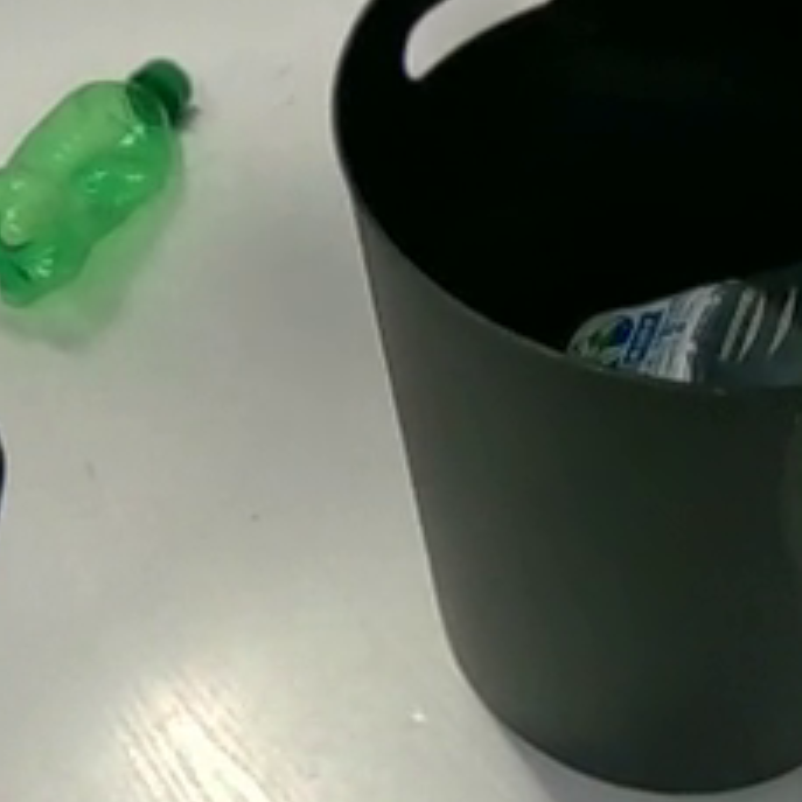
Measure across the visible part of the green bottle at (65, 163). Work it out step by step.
Physical size ≈ 6.0 cm
Edges: (32, 130), (123, 221)
Size in pixels = √((123 − 32)² + (221 − 130)²) = 129 px
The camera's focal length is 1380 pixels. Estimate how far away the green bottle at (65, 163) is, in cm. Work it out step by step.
Distance = focal length × physical size / size in pixels = 1380 × 6.0 / 129 = 64.2 cm
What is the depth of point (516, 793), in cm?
47.5
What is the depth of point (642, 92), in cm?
46.0
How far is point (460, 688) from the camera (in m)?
0.502
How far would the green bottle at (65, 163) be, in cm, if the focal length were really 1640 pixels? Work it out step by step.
Distance = focal length × physical size / size in pixels = 1640 × 6.0 / 129 = 76.3 cm
